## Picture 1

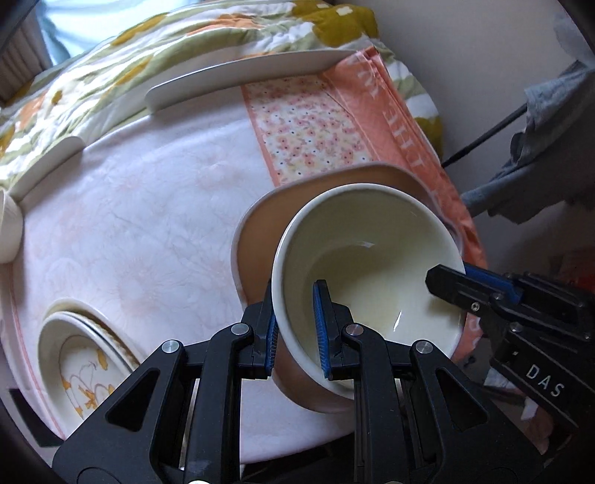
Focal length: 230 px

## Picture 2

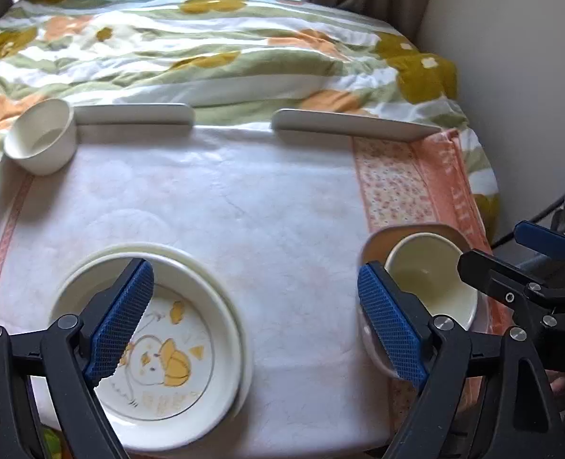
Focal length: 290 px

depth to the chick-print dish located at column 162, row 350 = 224 mm.
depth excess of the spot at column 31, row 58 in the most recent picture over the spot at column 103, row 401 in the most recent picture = 389 mm.
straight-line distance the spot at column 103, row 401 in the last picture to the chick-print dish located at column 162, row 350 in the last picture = 79 mm.
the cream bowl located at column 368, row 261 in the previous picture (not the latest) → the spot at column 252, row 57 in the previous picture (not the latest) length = 237 mm.
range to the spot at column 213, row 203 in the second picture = 319 mm.
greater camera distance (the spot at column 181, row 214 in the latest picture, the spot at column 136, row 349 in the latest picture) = The spot at column 181, row 214 in the latest picture.
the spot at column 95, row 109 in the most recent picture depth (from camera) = 314 mm.
